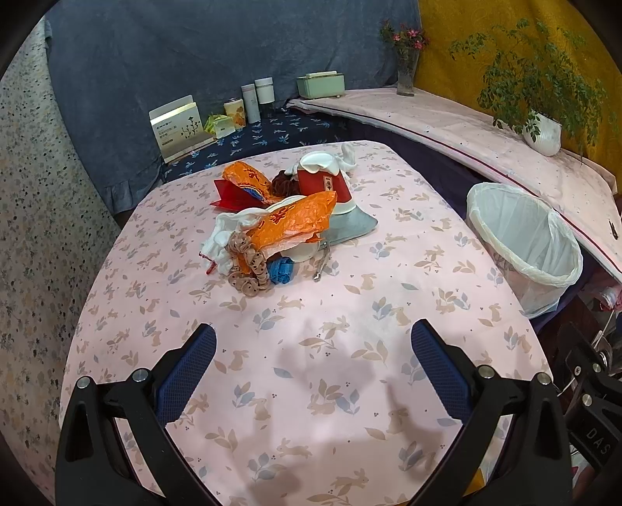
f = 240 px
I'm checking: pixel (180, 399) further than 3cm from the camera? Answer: yep
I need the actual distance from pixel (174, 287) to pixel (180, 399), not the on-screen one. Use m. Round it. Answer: about 0.26m
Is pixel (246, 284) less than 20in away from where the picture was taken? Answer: yep
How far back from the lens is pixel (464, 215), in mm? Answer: about 690mm
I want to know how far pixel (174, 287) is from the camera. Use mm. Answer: about 292mm
